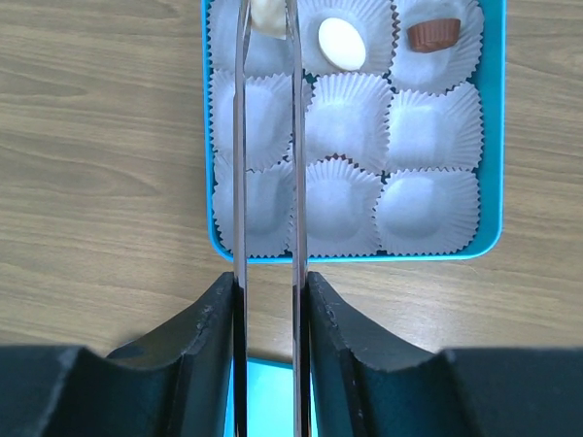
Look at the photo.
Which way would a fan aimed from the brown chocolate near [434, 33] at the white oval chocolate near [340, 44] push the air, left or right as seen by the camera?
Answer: left
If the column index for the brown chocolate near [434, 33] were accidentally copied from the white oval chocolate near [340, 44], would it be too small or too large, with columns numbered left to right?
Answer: too small
